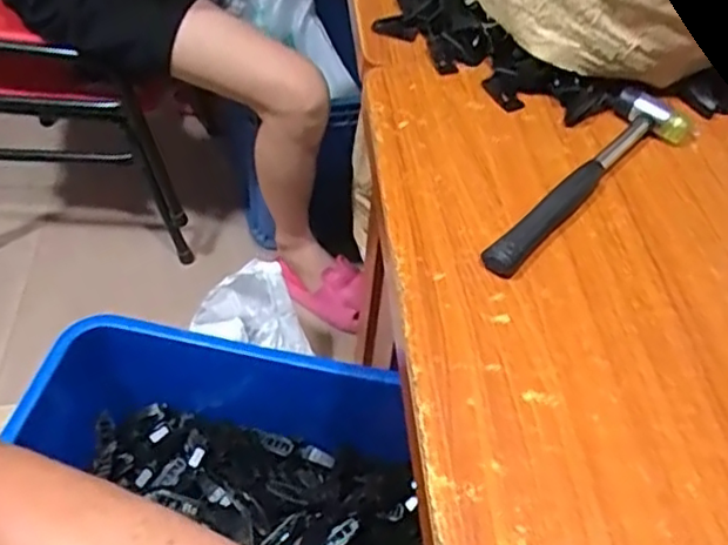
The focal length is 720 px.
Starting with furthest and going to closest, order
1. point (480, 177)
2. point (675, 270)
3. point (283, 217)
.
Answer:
point (283, 217), point (480, 177), point (675, 270)

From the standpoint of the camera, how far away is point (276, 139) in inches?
38.06

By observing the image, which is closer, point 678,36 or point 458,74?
point 678,36

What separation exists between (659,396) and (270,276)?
24.20 inches

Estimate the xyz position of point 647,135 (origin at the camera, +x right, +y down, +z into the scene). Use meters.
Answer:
(0.229, -0.110, 0.578)

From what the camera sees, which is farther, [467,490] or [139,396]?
[139,396]

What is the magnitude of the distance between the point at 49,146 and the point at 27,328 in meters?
0.29

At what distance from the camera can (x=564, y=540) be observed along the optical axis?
0.35 metres

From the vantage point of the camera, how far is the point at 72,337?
0.77 metres

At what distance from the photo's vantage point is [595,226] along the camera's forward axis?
510mm

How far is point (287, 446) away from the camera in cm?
84.9

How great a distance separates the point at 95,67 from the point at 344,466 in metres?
0.65

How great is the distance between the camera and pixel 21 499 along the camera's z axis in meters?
0.28

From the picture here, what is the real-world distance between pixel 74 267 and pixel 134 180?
0.629ft

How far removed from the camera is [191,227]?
1.32 m

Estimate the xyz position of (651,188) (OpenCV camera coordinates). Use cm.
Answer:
(21.9, -6.4, 54.5)

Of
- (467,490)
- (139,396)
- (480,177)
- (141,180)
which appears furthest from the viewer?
(141,180)

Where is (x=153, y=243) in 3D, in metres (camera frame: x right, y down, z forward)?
(-0.367, -0.050, 1.247)

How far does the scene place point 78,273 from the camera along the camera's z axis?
1195 mm

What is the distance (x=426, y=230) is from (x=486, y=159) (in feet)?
0.31

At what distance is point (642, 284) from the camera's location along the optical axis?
47.4cm

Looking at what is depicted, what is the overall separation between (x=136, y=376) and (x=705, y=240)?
619 millimetres

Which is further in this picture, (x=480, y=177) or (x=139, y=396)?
(x=139, y=396)
